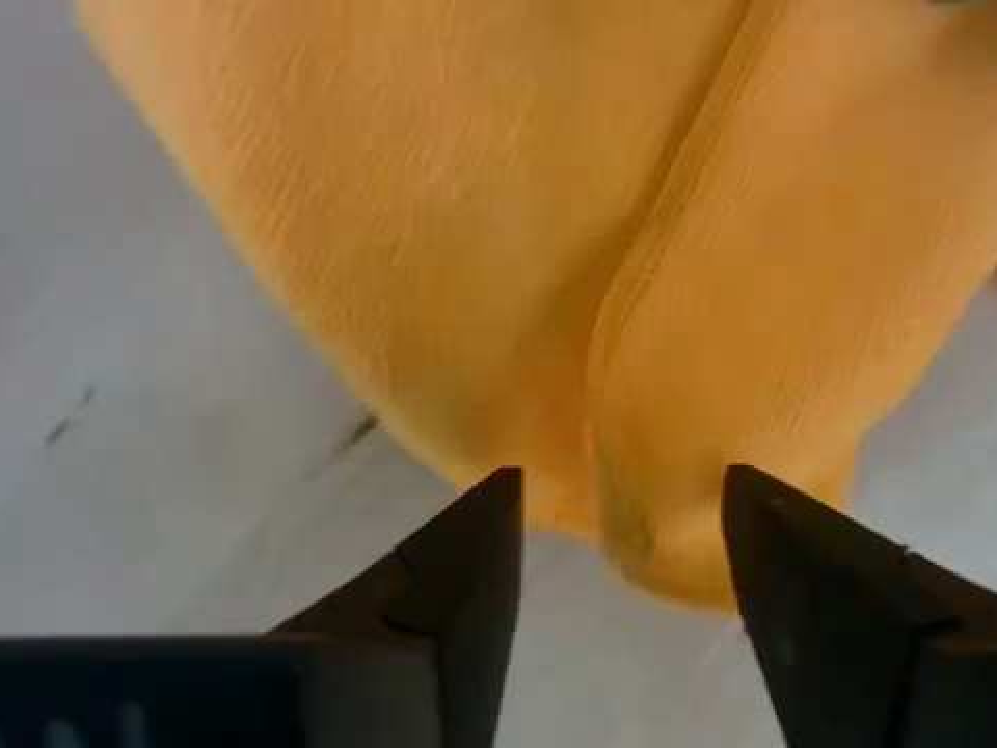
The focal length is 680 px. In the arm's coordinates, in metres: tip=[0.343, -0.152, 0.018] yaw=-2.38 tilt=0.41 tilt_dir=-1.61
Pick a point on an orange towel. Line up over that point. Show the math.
Orange towel: at (626, 221)
Going straight down, the gripper lands at: (602, 485)
Offset right in the picture: about 0.007 m
Offset up in the picture: about 0.048 m
Picture right, in the arm's axes = (cos(yaw), sin(yaw)) = (cos(-2.38), sin(-2.38)) = (-0.724, -0.690)
Picture up, in the arm's axes = (-sin(yaw), cos(yaw)) = (0.690, -0.724)
Move = offset right * picture right + offset up * picture up = 0.007 * (-0.724, -0.690) + 0.048 * (0.690, -0.724) = (0.028, -0.040) m
Target = tip + move = (0.343, -0.152) + (0.028, -0.040) = (0.371, -0.192) m
Distance to move = sqrt(0.028^2 + (-0.040)^2) = 0.049 m
Already lined up (within 0.02 m)? 0.049 >= 0.02, so no
